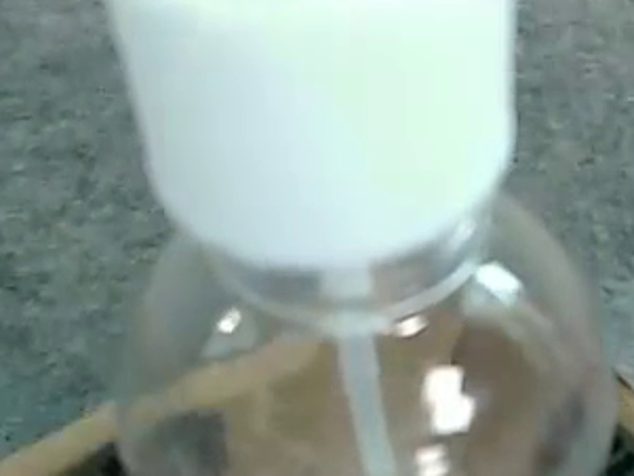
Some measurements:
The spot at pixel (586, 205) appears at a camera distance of 20.8 cm.
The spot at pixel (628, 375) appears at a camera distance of 18.3 cm.
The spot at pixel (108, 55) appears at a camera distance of 22.8 cm.
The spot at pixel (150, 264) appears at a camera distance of 19.1 cm.
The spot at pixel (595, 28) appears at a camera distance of 24.8 cm.
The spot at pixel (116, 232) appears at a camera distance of 19.5 cm.
